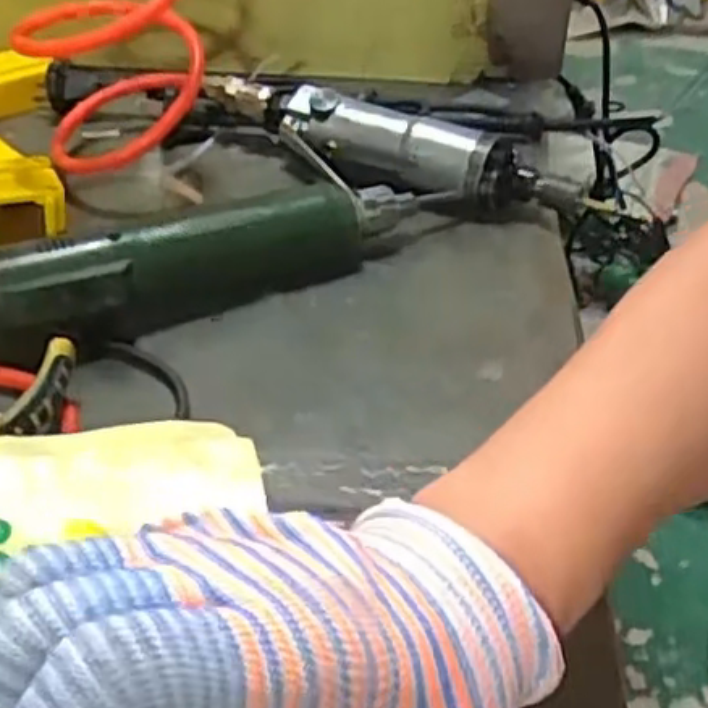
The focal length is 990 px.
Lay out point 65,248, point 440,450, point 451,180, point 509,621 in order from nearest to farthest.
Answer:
1. point 509,621
2. point 440,450
3. point 65,248
4. point 451,180

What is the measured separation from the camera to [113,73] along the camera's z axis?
0.652 m

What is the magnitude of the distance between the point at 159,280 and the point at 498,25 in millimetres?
336

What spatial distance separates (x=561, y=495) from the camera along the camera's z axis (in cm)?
26.6

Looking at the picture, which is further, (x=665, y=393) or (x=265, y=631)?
(x=665, y=393)

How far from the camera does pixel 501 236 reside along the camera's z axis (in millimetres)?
550

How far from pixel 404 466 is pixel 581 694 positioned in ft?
0.426

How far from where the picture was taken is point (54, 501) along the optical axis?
36.1cm

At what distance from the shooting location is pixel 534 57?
2.271ft

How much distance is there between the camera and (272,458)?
0.404 m

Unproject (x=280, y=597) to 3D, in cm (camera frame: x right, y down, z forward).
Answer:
(-1.4, 4.5, 18.9)

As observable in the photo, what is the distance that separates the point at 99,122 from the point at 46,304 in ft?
0.764

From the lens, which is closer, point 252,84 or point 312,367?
point 312,367

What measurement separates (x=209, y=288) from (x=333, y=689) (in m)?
0.316

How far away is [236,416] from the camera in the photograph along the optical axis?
421mm

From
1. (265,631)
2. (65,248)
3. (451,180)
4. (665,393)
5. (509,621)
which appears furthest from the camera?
(451,180)

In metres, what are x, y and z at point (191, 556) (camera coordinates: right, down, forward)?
(-0.032, 0.040, 0.204)

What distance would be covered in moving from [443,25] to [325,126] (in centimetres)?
18.9

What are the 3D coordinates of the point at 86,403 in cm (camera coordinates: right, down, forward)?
(-11.4, 2.0, 43.1)

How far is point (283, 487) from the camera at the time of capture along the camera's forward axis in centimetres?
39.5

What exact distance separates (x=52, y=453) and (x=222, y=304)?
13.2cm

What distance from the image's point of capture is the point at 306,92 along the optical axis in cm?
57.1

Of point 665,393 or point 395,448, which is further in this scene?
point 395,448
